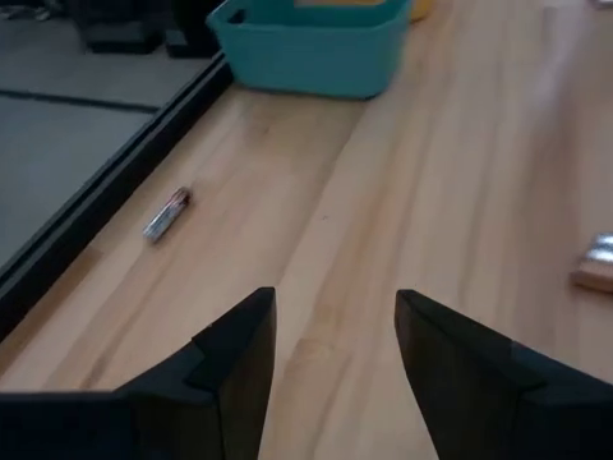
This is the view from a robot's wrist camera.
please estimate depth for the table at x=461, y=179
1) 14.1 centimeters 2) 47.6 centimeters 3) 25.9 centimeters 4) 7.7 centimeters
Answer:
3)
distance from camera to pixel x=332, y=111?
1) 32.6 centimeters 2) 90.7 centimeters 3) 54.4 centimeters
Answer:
1)
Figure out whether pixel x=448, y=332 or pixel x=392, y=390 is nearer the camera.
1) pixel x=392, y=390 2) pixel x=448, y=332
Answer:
2)
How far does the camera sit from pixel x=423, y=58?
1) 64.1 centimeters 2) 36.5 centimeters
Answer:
2)
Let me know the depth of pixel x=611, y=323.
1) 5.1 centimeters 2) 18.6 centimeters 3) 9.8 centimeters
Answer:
2)
